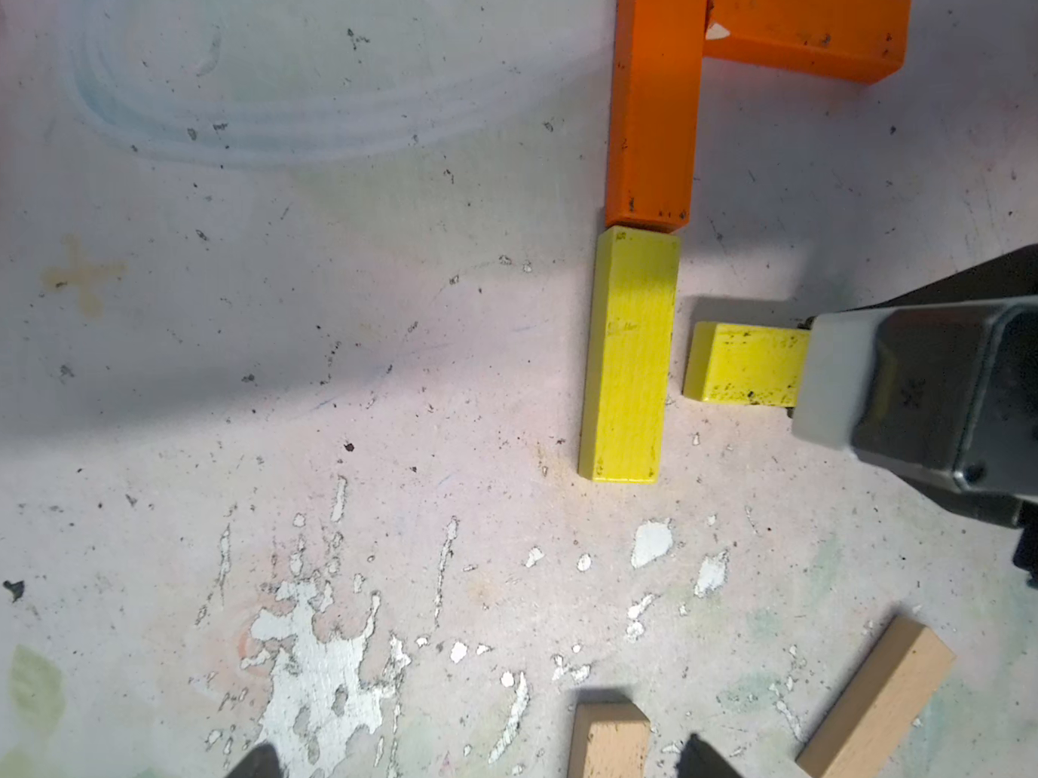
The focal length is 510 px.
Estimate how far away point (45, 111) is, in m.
0.15
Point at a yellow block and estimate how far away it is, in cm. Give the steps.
Location: (638, 257)
Edge pixels: (588, 352), (669, 358)
Apparent size = sqrt((669 - 588)^2 + (358 - 352)^2) = 81 px
Actual size: about 3.2 cm
Depth = focal length * actual size / apparent size = 510 * 3.2 / 81 = 20.1 cm
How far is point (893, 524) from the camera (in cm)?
25.0
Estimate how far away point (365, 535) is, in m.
0.20
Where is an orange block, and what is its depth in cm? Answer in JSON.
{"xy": [829, 28], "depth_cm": 19.3}
